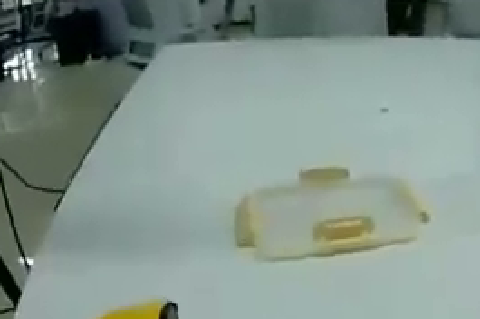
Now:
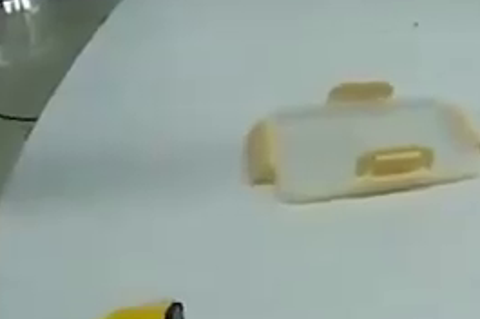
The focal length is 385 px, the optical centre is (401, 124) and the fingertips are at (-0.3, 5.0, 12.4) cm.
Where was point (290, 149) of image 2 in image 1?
[268, 219]
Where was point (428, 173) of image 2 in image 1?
[373, 237]
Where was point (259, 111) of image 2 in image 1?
[247, 186]
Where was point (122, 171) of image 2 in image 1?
[134, 233]
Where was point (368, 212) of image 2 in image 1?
[331, 269]
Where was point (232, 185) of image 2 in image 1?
[223, 247]
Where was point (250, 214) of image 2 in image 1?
[237, 270]
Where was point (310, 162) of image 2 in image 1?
[284, 229]
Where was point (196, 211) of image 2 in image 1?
[196, 264]
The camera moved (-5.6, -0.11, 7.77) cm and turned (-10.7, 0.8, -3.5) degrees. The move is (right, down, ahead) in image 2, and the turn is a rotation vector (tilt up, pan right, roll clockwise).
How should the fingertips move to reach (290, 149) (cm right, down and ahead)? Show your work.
In image 1: (268, 219)
Lens distortion: too large to triangulate
Depth by eye ~ 30.4 cm
Right of the camera ~ -9.0 cm
Down from the camera ~ 2.0 cm
Offset = (right, down, depth) - fingertips = (-9.0, 2.0, 30.4) - (-0.3, 5.0, 12.4) = (-8.7, -3.0, 18.0) cm
Would the fingertips close on that exact spot? no
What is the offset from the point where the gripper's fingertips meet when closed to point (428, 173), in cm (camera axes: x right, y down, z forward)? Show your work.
In image 1: (373, 237)
Lens distortion: small
With the camera's turn undone = (373, 237) rotated by (10.7, -0.8, 3.5) degrees = (364, 160)
Shift in x = 364 - 428 = -64 px
Pixels from centre = 364 - 401 = -37 px
Depth = (focal length * move right - pixels from centre * move ahead) / shift = (385 * (-5.6) - (-37) * 7.77) / (-64) = (-2156 - (-287.49)) / (-64) = -1868.51 / (-64) = 29.2 cm
Right of the camera = (x - centre x) * depth / focal length = (428 - 401) * 29.2 / 385 = 2.0 cm
Down from the camera = (y - centre y) * depth / focal length = (173 - 124) * 29.2 / 385 = 3.7 cm
Offset = (right, down, depth) - fingertips = (2.0, 3.7, 29.2) - (-0.3, 5.0, 12.4) = (2.3, -1.3, 16.8) cm
Would the fingertips close on that exact spot? no
